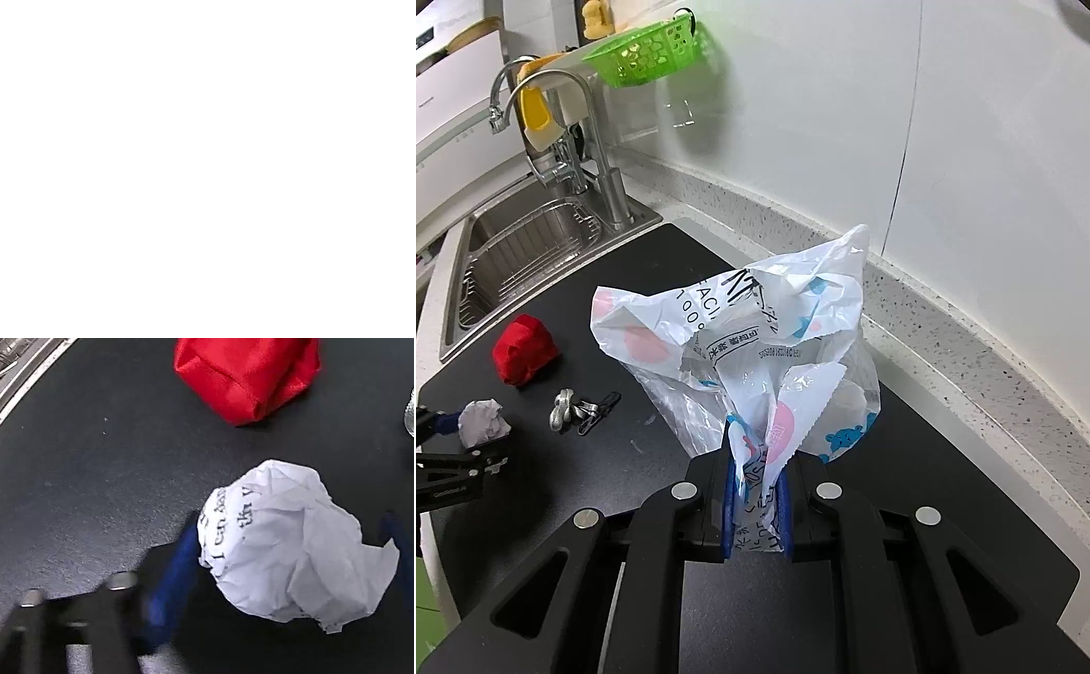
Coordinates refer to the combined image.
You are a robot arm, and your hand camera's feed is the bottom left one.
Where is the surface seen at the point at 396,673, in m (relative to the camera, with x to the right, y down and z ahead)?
(0.070, 0.074, 0.107)

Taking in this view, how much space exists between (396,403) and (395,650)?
0.12m

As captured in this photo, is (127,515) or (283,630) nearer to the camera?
(283,630)

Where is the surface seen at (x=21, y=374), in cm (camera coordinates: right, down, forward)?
(-13.0, -7.6, 18.4)

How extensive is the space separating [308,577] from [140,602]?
0.144 feet

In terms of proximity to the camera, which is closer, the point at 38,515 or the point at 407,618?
the point at 407,618

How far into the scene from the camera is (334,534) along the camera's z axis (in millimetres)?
85

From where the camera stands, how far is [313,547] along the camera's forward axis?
0.08 m

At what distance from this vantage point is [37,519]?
155mm

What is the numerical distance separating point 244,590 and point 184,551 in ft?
0.07

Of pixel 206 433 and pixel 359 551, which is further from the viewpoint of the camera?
pixel 206 433

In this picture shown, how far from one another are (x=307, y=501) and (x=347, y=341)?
0.382 feet

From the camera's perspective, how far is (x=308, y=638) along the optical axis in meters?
0.12

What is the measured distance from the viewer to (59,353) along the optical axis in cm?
18.6

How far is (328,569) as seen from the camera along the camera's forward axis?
0.08 meters

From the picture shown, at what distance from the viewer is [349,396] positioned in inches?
5.60

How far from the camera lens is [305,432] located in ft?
0.46
